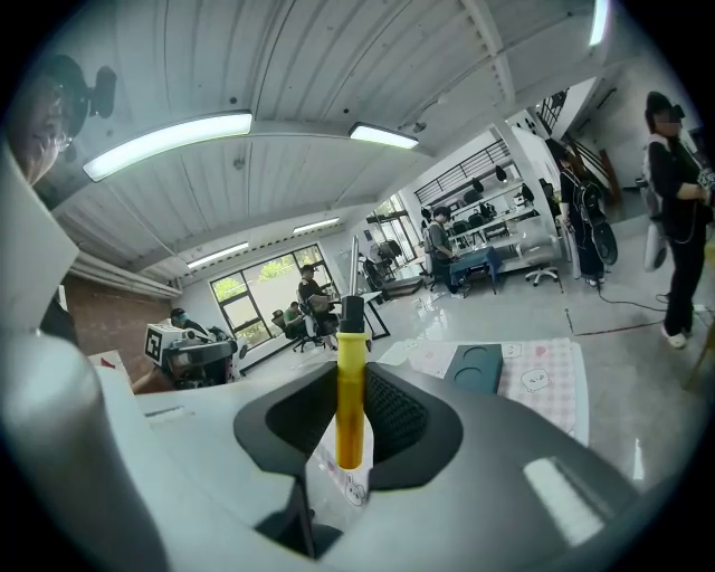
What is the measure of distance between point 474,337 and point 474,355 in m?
1.640

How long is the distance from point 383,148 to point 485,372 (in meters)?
3.171

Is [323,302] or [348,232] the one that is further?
[348,232]

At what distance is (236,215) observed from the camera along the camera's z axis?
2.379m

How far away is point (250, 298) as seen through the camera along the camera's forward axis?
4680 millimetres

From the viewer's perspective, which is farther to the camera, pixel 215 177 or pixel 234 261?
pixel 234 261

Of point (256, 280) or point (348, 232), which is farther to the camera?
point (348, 232)

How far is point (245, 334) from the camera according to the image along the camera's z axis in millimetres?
4538

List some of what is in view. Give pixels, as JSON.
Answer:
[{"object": "screwdriver", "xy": [350, 401]}]

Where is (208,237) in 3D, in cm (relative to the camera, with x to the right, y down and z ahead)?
(-248.8, -79.1, 232.5)

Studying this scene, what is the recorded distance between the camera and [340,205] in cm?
377.9

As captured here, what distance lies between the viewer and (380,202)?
4469 mm

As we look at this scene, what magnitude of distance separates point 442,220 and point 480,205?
0.716 m

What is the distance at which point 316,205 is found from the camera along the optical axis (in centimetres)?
348.5

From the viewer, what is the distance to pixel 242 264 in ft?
14.695

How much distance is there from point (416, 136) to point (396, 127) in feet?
2.105

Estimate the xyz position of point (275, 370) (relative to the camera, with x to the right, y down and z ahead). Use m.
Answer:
(-1.783, 1.977, 3.414)

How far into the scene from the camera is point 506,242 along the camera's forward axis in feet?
7.426
